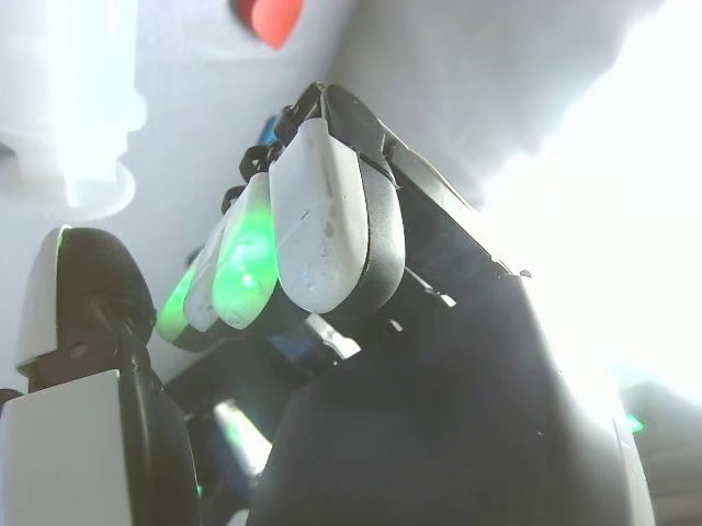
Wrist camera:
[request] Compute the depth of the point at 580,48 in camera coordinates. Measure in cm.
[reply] About 38.3 cm.
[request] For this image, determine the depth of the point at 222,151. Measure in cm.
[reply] The camera is 39.2 cm from the point at 222,151.
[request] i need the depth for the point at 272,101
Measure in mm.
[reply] Around 394 mm.
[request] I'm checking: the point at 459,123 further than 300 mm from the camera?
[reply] yes
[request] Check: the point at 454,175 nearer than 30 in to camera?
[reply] yes
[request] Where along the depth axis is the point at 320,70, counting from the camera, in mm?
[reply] That's 422 mm.
